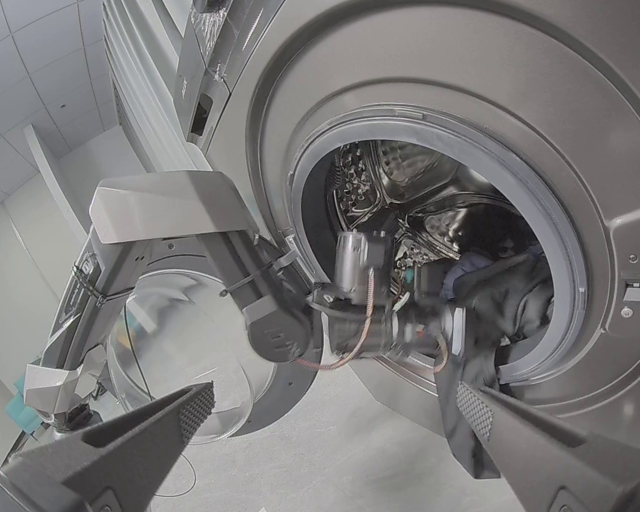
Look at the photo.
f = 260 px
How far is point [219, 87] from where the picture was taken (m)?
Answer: 0.249 m
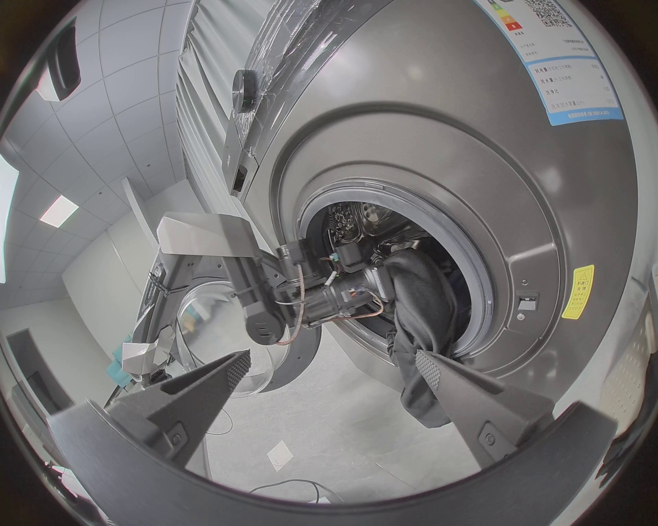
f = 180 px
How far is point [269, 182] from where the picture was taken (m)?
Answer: 0.266 m
